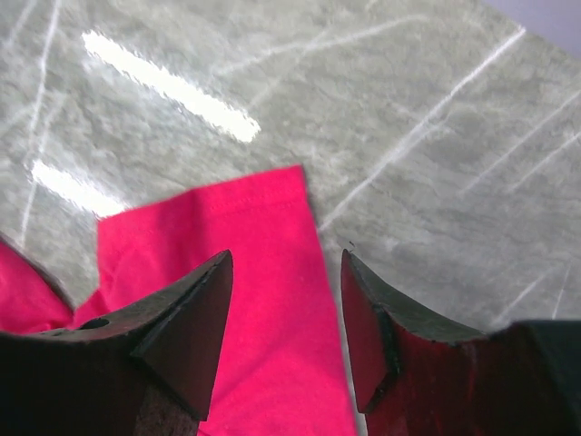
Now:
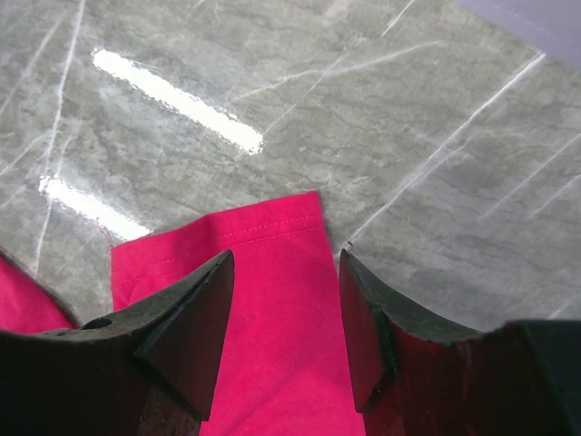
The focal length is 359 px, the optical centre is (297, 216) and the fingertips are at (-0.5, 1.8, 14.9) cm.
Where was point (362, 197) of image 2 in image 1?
[345, 171]
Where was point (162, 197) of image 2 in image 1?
[148, 171]
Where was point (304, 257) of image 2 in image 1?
[288, 230]
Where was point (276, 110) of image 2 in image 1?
[260, 84]
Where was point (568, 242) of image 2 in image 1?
[545, 215]
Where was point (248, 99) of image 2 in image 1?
[232, 73]
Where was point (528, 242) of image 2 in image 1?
[507, 216]
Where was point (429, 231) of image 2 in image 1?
[411, 205]
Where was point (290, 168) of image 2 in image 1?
[275, 142]
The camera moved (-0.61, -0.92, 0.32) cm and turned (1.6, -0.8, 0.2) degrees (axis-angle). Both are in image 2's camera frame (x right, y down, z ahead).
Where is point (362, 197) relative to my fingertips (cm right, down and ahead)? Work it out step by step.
In image 1: (345, 171)
Lens distortion: small
Without the rotation = (345, 171) rotated by (-1.6, 0.8, -0.2) degrees = (350, 181)
Parallax in y = 181 - 197 = -16 px
Pixels from centre = 181 - 216 = -35 px
Depth = (focal length * move down - pixels from centre * move ahead) / parallax = (359 * (-0.92) - (-35) * 0.32) / (-16) = (-330.28 - (-11.2)) / (-16) = -319.08 / (-16) = 19.9 cm
Right of the camera = (x - centre x) * depth / focal length = (362 - 297) * 19.9 / 359 = 3.6 cm
Down from the camera = (y - centre y) * depth / focal length = (197 - 216) * 19.9 / 359 = -1.1 cm
From the fingertips = (right, down, depth) - fingertips = (3.6, -1.1, 19.9) - (-0.5, 1.8, 14.9) = (4.1, -2.9, 5.0) cm
Would the fingertips close on that exact spot? no
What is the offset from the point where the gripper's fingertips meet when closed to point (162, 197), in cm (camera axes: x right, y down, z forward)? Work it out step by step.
In image 1: (148, 171)
Lens distortion: small
Without the rotation = (148, 171) rotated by (-1.6, 0.8, -0.2) degrees = (154, 182)
Parallax in y = 182 - 197 = -15 px
Pixels from centre = 182 - 216 = -34 px
Depth = (focal length * move down - pixels from centre * move ahead) / parallax = (359 * (-0.92) - (-34) * 0.32) / (-15) = (-330.28 - (-10.88)) / (-15) = -319.4 / (-15) = 21.3 cm
Right of the camera = (x - centre x) * depth / focal length = (162 - 297) * 21.3 / 359 = -8.0 cm
Down from the camera = (y - centre y) * depth / focal length = (197 - 216) * 21.3 / 359 = -1.1 cm
From the fingertips = (right, down, depth) - fingertips = (-8.0, -1.1, 21.3) - (-0.5, 1.8, 14.9) = (-7.5, -2.9, 6.4) cm
Would the fingertips close on that exact spot? no
